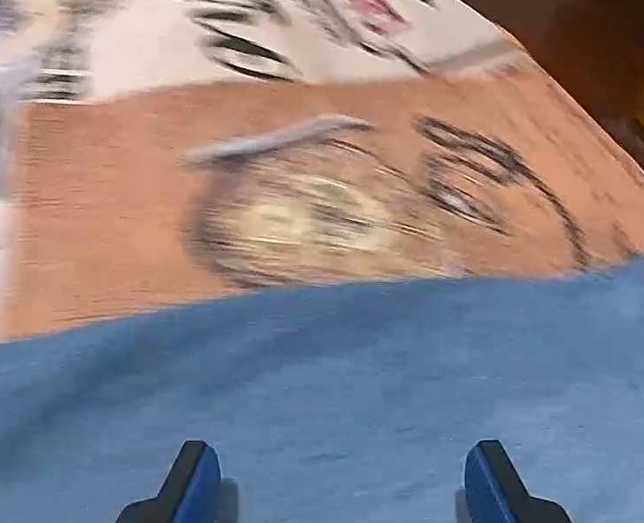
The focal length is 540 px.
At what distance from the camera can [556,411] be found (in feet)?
0.522

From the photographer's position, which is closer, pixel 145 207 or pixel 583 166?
pixel 145 207

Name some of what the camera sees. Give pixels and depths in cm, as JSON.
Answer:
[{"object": "orange printed blanket", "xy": [306, 174], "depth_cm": 27.9}]

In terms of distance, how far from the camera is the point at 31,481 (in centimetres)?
12.7

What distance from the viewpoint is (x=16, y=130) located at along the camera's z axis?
0.271 metres

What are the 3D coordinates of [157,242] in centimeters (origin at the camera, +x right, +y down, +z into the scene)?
(-7.6, -1.0, 24.0)

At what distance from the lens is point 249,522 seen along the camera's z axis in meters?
0.124

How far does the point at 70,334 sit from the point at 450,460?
11.8 centimetres

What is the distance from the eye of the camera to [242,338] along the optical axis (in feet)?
0.521

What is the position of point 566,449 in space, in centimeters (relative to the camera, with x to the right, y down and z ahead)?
(7.6, 5.7, 14.8)

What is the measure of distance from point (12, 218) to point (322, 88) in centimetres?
21.0

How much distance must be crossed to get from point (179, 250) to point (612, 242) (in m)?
0.249

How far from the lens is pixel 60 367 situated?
0.467 feet

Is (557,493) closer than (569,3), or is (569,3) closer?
(557,493)

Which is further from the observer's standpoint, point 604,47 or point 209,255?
point 604,47

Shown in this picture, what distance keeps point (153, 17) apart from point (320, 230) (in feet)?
0.770

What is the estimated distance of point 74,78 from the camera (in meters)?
0.307

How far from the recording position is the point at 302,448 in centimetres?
14.0
